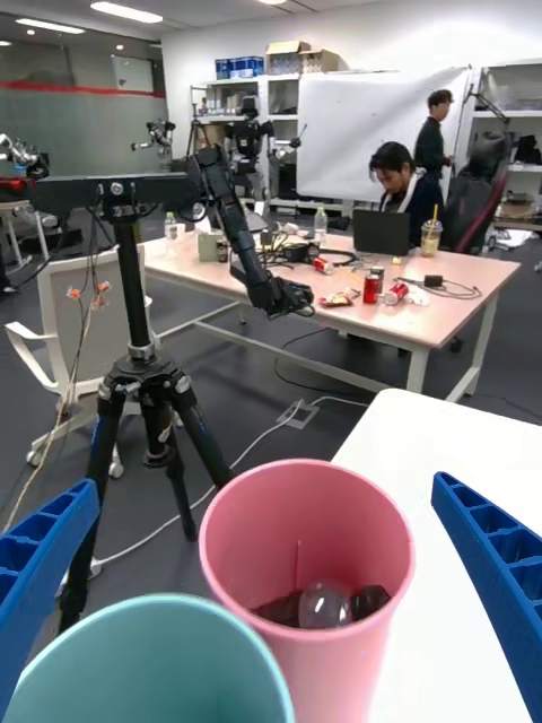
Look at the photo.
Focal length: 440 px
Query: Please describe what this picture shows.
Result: The picture shows a robotics workspace seen from between two blue gripper fingers, with a pink and a light blue container in the foreground, a robotic arm mounted on a black tripod, and two people near a cluttered table in the background.
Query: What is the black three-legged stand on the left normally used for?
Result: Supporting equipment steadily.
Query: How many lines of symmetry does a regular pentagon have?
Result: A regular pentagon has five lines of symmetry.
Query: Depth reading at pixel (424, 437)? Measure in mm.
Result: 796 mm
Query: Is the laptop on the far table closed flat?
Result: No, it is open.
